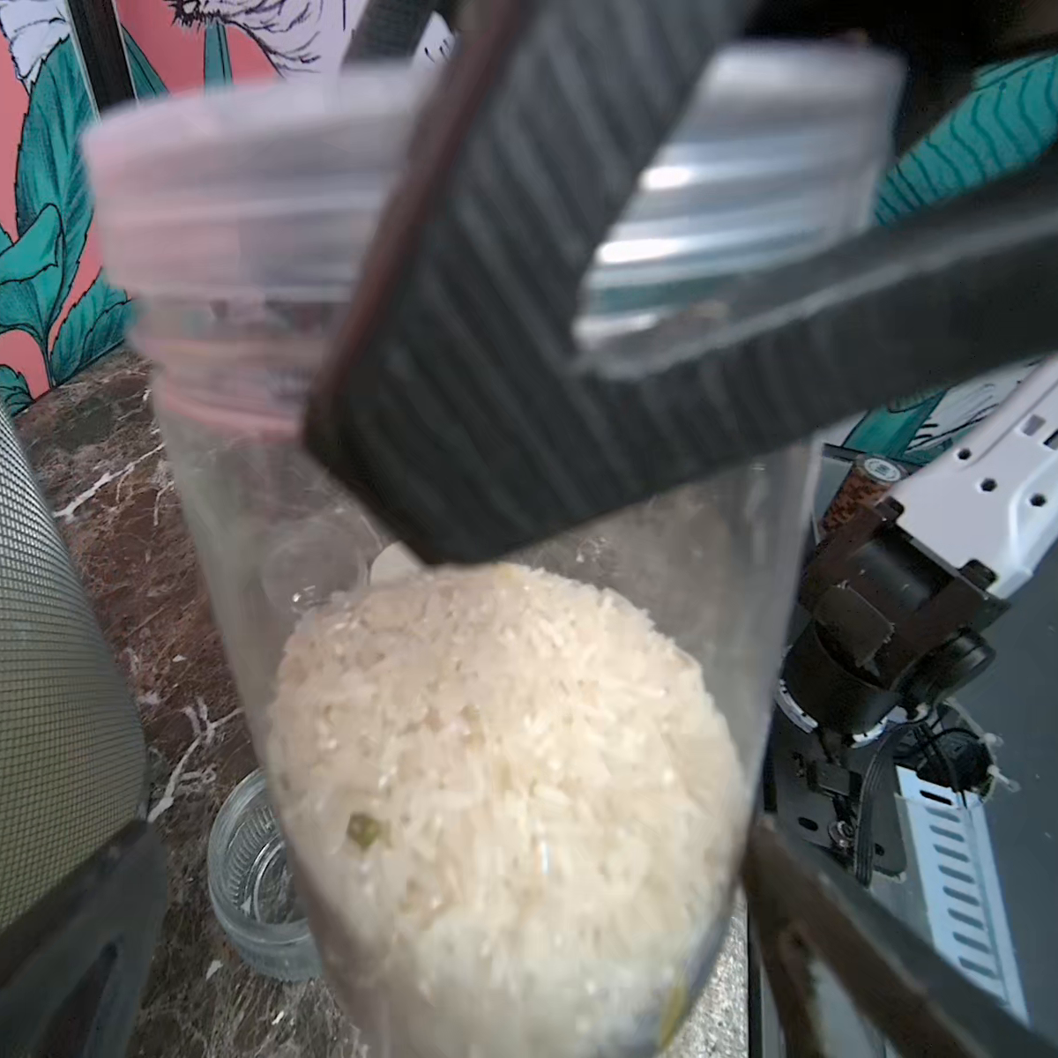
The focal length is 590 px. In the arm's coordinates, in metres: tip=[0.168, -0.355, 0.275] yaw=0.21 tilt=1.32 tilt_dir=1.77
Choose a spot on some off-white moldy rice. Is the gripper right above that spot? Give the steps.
Off-white moldy rice: at (495, 760)
Spot straight below the gripper: (448, 848)
Error right in the image ≈ 0.006 m
Error up in the image ≈ 0.003 m
Image right, in the arm's axes = (cos(yaw), sin(yaw)) = (cos(0.21), sin(0.21)) = (0.978, 0.208)
Image up, in the arm's axes = (-sin(yaw), cos(yaw)) = (-0.208, 0.978)
Move = error right × image right + error up × image up = 0.006 × (0.978, 0.208) + 0.003 × (-0.208, 0.978) = (0.005, 0.004) m
Goal = tip + move = (0.168, -0.355) + (0.005, 0.004) = (0.173, -0.351) m
Length of the move = √(0.005² + 0.004²) = 0.006 m
Lined up (within 0.02 m)? 0.006 < 0.02, so yes
